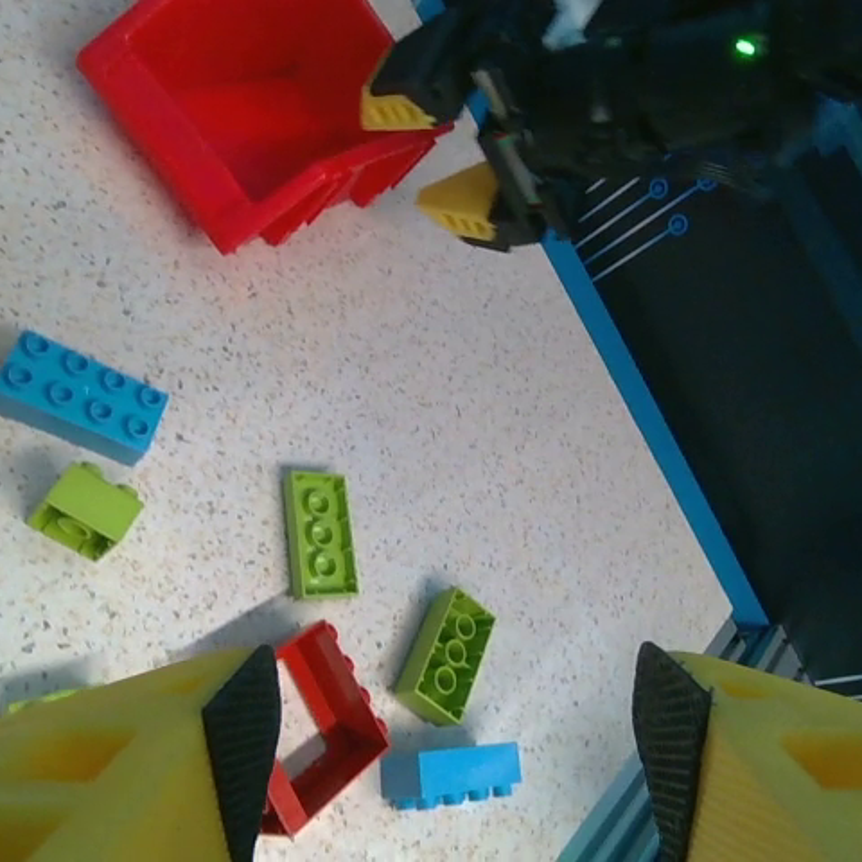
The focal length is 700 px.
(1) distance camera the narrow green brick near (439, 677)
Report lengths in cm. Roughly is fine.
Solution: 36 centimetres
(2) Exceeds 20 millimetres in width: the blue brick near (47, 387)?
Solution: yes
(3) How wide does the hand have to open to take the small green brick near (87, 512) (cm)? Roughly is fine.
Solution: 3 centimetres
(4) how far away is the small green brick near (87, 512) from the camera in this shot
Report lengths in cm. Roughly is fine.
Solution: 27 centimetres
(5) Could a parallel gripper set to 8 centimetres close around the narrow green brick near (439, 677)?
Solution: yes
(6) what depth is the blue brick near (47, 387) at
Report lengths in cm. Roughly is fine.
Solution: 28 centimetres
